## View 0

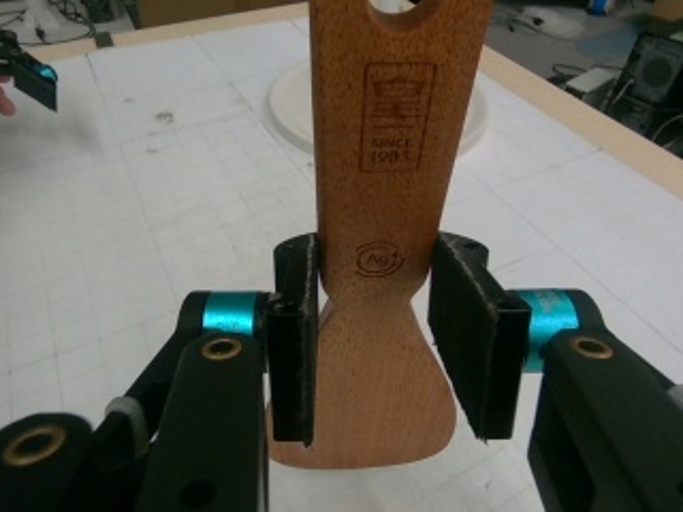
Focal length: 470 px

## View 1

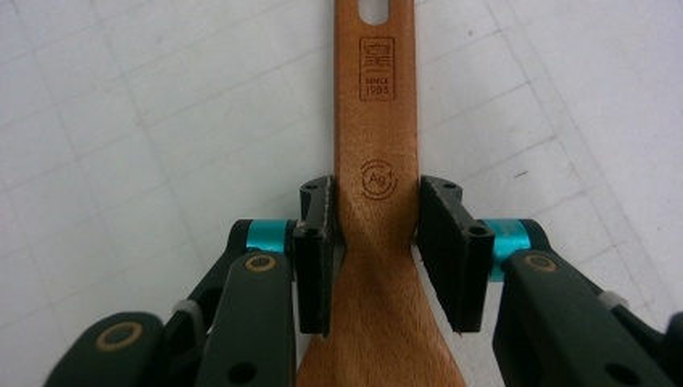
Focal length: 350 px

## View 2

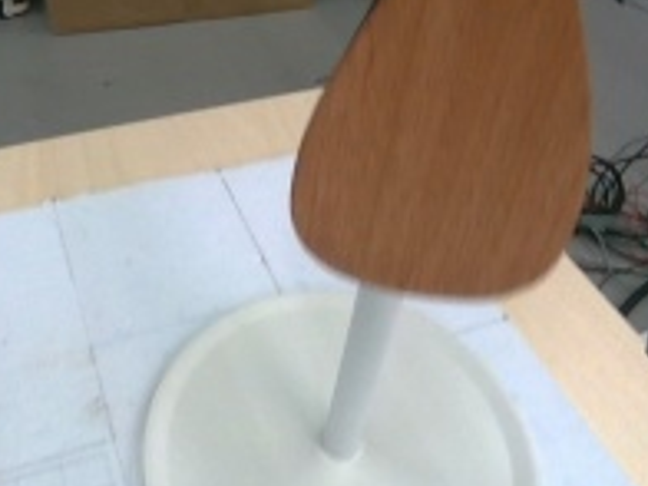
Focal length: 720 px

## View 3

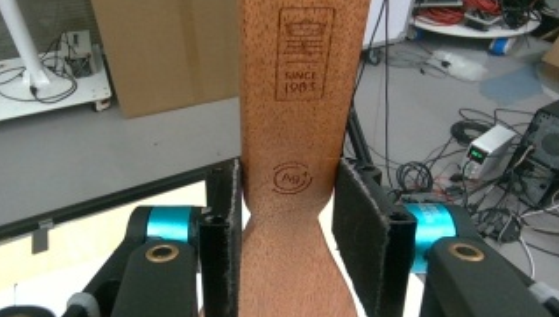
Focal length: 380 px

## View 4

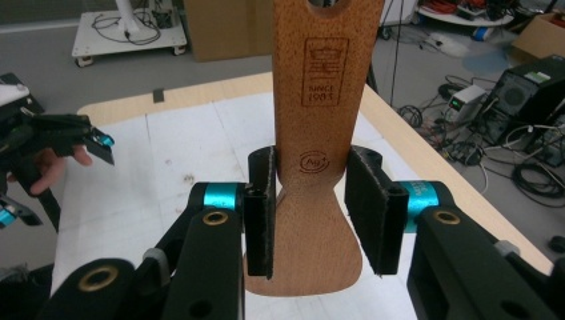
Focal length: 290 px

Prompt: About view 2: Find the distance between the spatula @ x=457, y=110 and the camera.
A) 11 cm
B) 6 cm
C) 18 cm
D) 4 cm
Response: C)

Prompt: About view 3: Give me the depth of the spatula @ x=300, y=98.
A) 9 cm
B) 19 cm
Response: A)

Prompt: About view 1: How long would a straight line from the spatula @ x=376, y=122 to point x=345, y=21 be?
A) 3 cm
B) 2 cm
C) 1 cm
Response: A)

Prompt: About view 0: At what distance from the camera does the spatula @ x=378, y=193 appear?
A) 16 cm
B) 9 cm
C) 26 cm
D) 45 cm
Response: B)

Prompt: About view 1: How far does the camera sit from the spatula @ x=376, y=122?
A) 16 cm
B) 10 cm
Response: B)

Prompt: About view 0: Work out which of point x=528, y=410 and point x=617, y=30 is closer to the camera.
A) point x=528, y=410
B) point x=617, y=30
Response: A)

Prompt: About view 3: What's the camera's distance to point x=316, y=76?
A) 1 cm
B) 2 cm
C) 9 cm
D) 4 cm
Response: C)

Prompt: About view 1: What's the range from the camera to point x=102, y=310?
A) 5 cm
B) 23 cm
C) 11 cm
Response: C)

